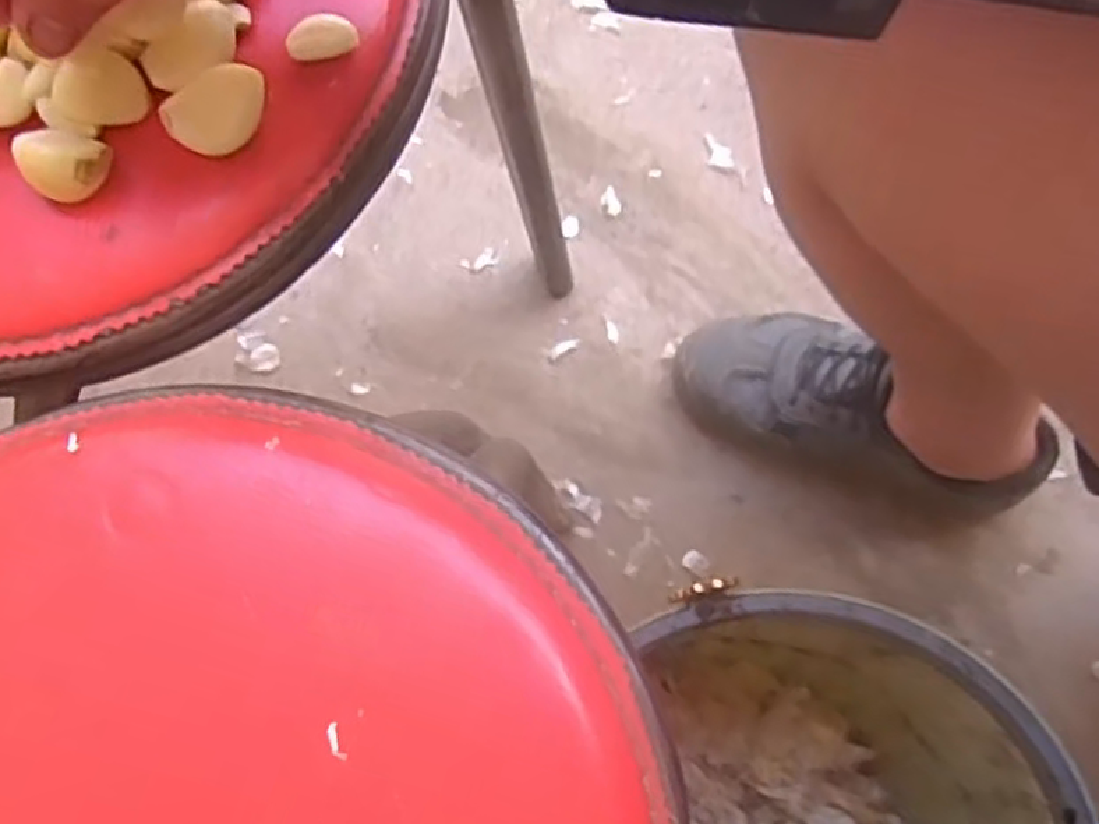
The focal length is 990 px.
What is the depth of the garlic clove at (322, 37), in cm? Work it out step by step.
Edges: (284, 44), (357, 30)
Actual size ≈ 2.3 cm
Size in the image = sqrt((357 - 284)^2 + (44 - 30)^2) = 74 px
Depth = focal length * actual size / size in the image = 990 * 2.3 / 74 = 30.8 cm
